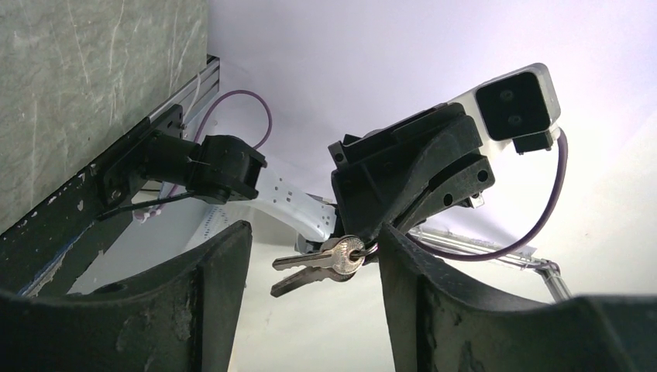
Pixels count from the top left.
The nearer to the camera, of point (448, 321) and point (315, 337), is point (448, 321).
As the crow flies, point (593, 115) to point (242, 346) is 74.2 inches.
Point (290, 311) sits 62.1 inches from the camera.
